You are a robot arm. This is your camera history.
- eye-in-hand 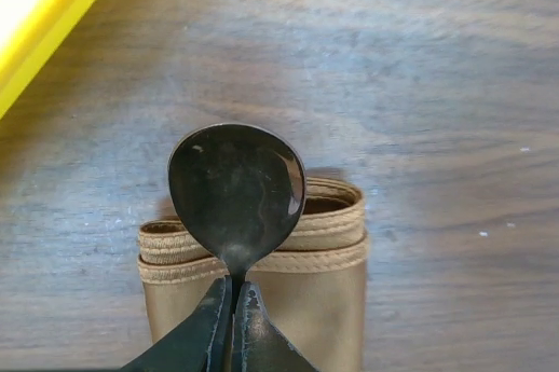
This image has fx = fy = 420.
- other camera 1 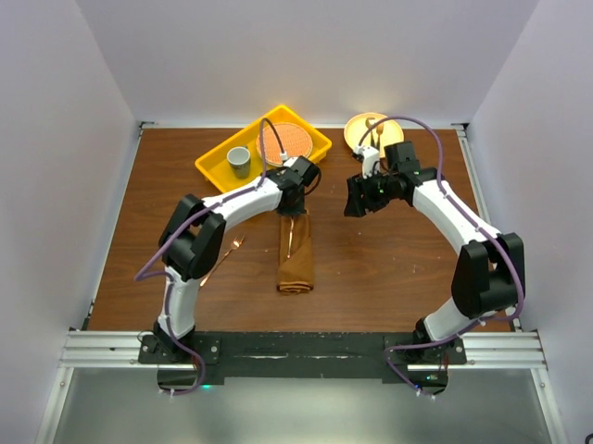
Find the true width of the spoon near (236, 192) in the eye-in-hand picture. ~3.9 centimetres
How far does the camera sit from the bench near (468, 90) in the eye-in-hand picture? ~15.9 centimetres
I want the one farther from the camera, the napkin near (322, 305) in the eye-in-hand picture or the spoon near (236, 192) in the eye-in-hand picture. The napkin
